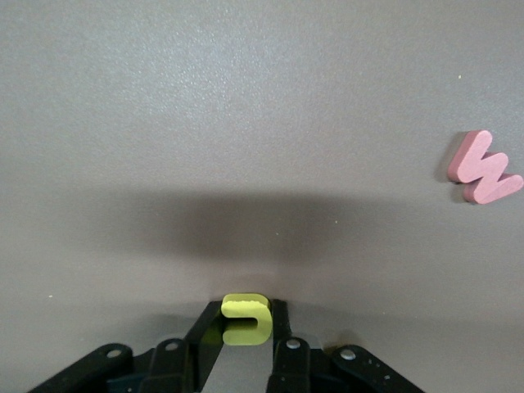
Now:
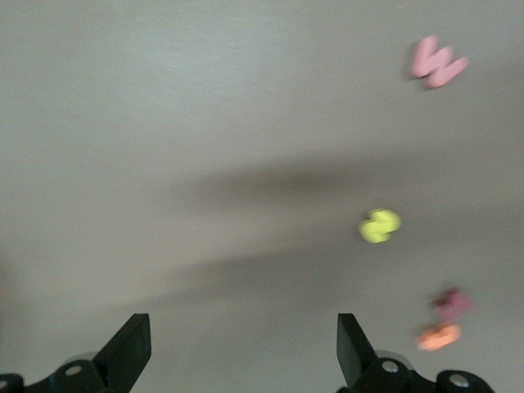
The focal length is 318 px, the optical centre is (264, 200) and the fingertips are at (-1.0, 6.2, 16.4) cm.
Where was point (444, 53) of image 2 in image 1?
[499, 161]
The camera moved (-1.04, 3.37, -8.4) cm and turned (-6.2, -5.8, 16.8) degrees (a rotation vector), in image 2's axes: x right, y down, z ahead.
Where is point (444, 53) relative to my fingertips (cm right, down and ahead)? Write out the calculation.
Same point in image 1: (499, 161)
Lens distortion: small
With the camera's turn undone = (499, 161) rotated by (6.2, 5.8, -16.8) degrees = (532, 41)
Disparity in x = 532 - 444 = 88 px
Pixels from centre = 532 - 264 = 268 px
Depth = (focal length × move right - pixels from centre × move ahead) / disparity = (318 × (-1.04) - 268 × (-8.4)) / 88 = (-330.72 - (-2251.2)) / 88 = 1920.48 / 88 = 21.8 cm
Right of the camera ≈ 12.5 cm
Down from the camera ≈ -10.2 cm
Offset = (right, down, depth) - fingertips = (12.5, -10.2, 21.8) - (-1.0, 6.2, 16.4) = (13.5, -16.4, 5.4) cm
Is that point where the fingertips would close? no
